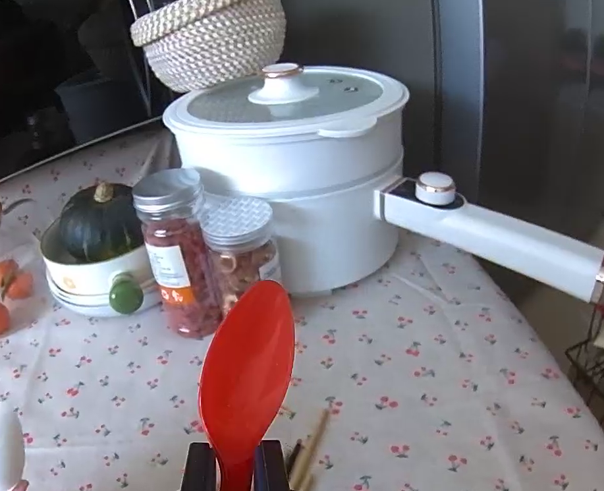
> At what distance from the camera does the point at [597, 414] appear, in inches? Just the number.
18.8
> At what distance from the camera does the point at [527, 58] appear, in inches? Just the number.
24.1
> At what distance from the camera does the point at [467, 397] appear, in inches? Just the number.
14.4
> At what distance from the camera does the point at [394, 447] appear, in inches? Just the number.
13.1
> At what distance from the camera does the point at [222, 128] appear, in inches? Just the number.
15.4
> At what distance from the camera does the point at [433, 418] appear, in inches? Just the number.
13.9
